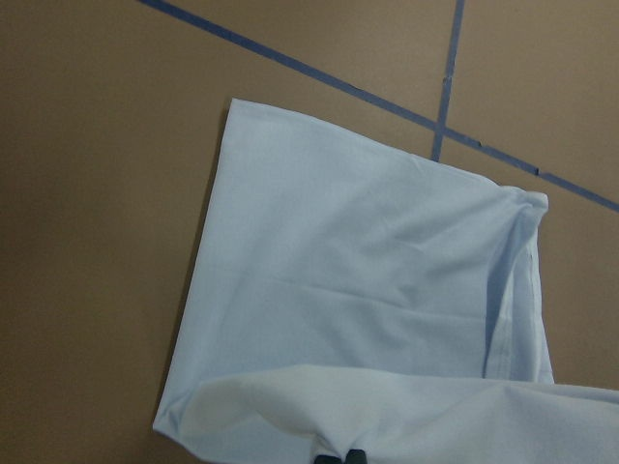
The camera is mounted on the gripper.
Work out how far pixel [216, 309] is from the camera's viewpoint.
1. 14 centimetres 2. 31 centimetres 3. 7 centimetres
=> 2.
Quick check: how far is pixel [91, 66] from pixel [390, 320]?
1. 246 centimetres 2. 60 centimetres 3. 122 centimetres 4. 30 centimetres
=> 4.
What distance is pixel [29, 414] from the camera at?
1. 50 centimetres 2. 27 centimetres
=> 2.
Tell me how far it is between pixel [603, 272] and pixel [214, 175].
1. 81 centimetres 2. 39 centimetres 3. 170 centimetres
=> 2.
